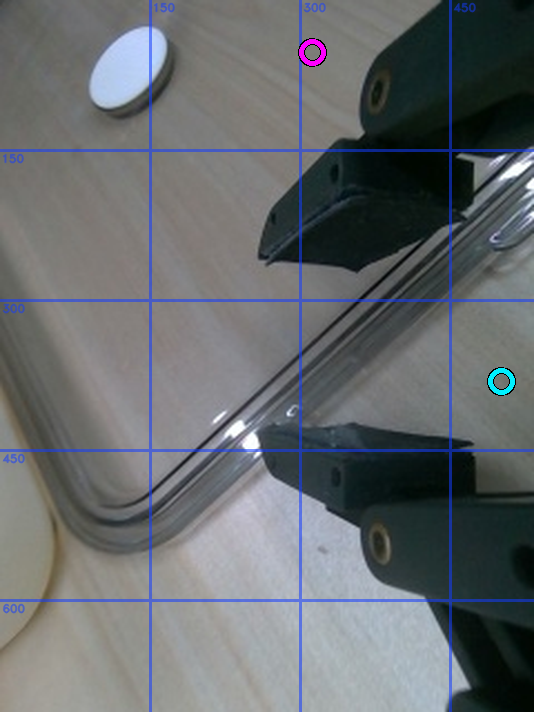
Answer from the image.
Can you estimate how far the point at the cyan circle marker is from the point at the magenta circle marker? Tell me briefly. approx 4.8 inches
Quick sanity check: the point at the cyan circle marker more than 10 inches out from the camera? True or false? False.
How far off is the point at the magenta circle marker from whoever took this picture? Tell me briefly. Depth: 6.4 inches.
